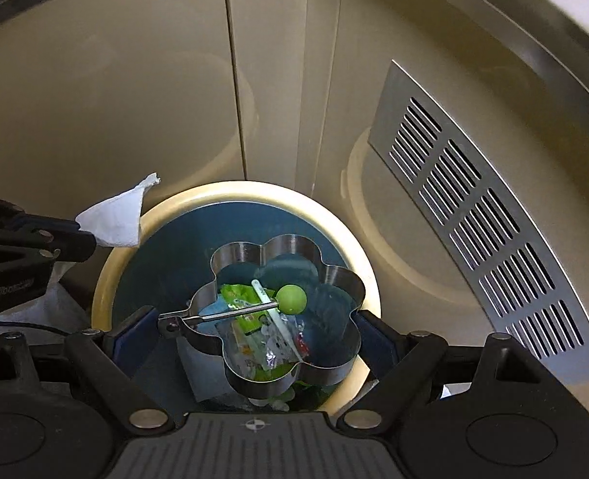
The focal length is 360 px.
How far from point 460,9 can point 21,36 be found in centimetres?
26.4

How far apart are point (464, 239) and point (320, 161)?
0.679 feet

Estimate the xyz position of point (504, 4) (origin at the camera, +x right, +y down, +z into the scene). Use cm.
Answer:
(9.5, -9.9, 11.4)

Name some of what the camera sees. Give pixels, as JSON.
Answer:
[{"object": "cream-rimmed bin", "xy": [360, 265]}, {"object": "green-knobbed wire handle", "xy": [291, 298]}]

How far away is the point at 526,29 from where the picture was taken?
0.113 metres

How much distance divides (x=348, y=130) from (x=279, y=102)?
0.294 ft

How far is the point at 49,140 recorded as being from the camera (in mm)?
243

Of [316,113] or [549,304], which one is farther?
[316,113]

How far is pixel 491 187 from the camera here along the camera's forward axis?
18.4 centimetres

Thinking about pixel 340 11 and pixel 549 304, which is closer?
pixel 549 304

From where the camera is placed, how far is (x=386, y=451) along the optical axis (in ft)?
0.165

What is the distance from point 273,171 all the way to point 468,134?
0.986 ft

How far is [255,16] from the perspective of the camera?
25.4cm

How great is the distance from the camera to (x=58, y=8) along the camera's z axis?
0.162 metres

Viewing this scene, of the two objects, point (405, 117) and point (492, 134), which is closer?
point (492, 134)

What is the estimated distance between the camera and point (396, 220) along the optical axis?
303mm

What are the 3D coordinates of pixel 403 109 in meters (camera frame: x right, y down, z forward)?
(0.075, -0.086, 0.227)

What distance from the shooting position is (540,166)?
14.7cm
